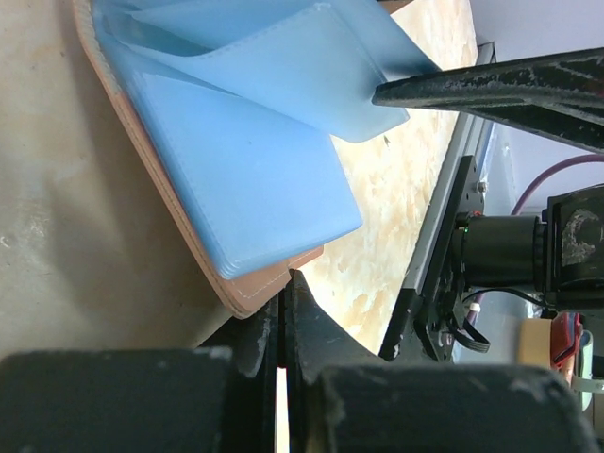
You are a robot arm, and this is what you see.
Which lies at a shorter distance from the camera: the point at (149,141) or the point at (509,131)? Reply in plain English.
From the camera's viewpoint, the closer of the point at (149,141) and the point at (509,131) is the point at (149,141).
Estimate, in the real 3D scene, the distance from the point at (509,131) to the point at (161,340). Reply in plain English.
The vector from the point at (509,131) to the point at (161,340) has a length of 24 inches.
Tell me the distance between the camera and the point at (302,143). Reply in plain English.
The point at (302,143) has a depth from the camera of 5 inches.
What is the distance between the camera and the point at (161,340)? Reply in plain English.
The z-distance from the camera to the point at (161,340) is 5 inches.
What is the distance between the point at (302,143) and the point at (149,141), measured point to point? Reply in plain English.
Between the point at (302,143) and the point at (149,141), the distance is 2 inches.
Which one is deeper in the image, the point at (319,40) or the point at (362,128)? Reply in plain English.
Between the point at (319,40) and the point at (362,128), the one that lies farther from the camera is the point at (362,128).
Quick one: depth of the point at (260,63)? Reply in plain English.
The point at (260,63) lies at roughly 4 inches from the camera.
